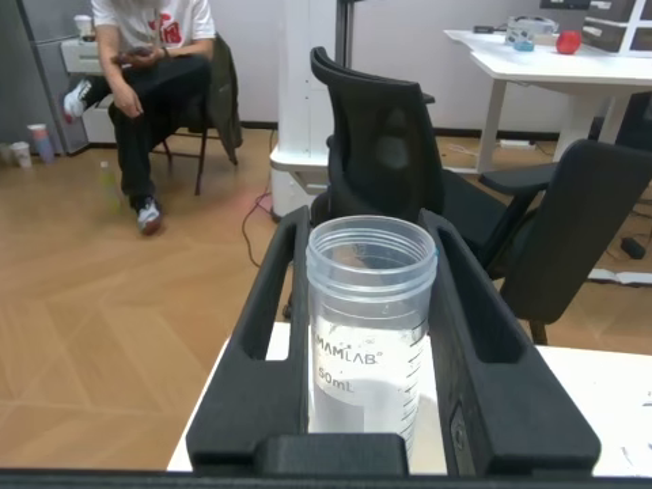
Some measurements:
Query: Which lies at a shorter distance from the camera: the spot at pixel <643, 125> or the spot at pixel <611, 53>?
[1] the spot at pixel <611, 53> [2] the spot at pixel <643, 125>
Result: [1]
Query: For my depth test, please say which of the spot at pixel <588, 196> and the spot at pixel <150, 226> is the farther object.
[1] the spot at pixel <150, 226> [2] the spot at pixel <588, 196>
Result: [1]
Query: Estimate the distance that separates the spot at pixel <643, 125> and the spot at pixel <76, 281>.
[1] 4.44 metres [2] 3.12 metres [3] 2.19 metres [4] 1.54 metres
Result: [2]
